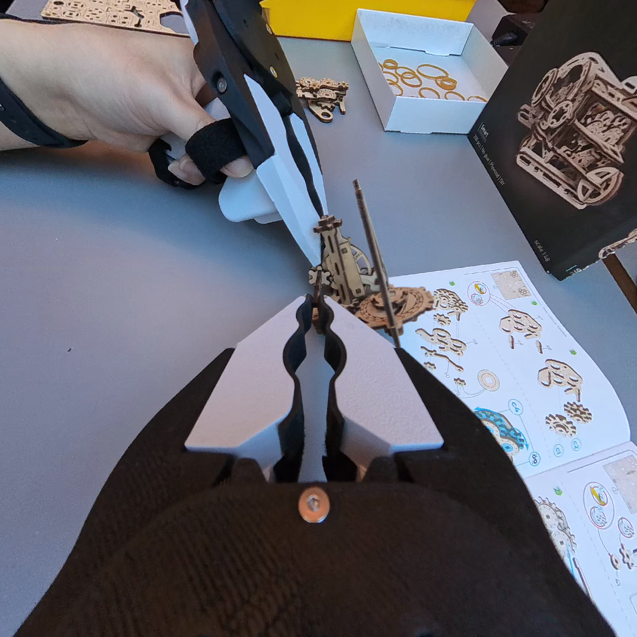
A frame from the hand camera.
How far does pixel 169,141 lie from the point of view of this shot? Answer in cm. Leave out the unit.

18.7

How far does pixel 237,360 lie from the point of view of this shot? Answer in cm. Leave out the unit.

9.0

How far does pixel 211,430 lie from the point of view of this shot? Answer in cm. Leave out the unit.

6.8

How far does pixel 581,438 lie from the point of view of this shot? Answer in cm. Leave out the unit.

17.7

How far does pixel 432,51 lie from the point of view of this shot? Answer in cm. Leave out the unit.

38.1

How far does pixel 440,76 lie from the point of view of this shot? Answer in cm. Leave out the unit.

35.6

